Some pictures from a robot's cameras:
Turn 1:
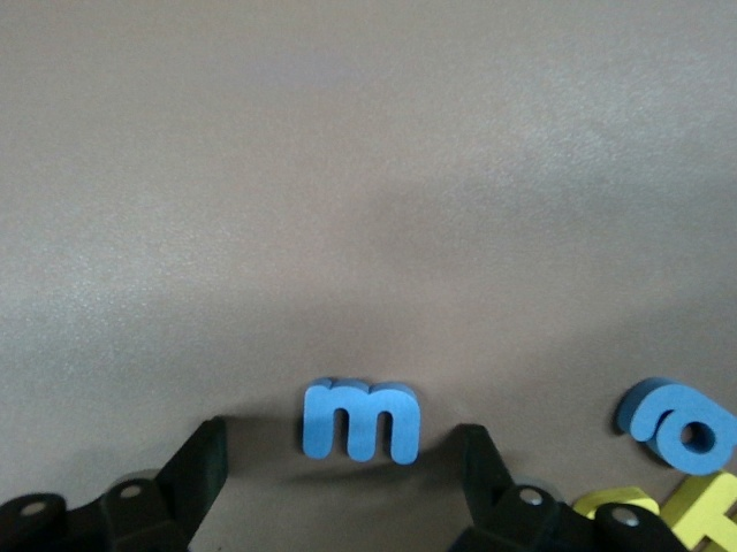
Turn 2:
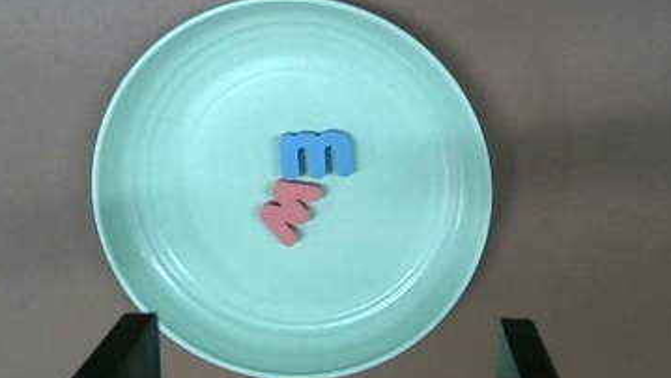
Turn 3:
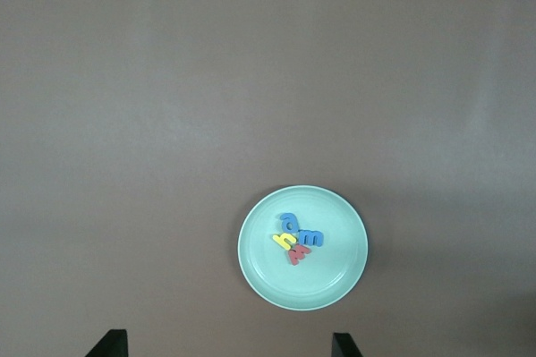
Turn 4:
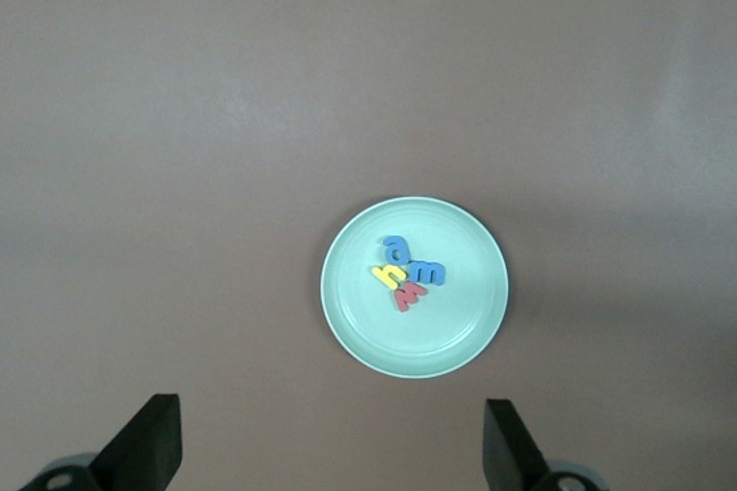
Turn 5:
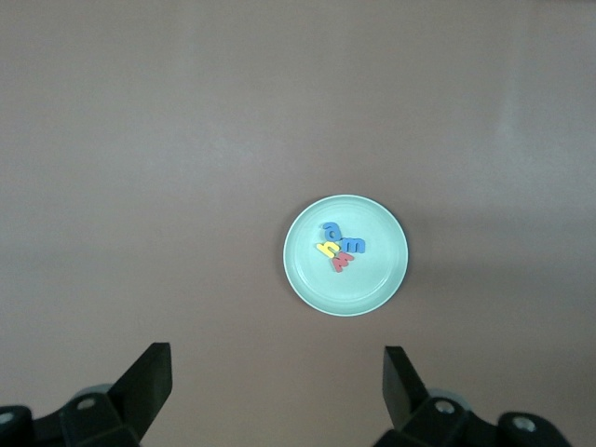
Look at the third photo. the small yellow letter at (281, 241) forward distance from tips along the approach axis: 39 cm
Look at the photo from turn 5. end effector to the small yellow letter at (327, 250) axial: 44 cm
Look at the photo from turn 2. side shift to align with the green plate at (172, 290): left: 10 cm
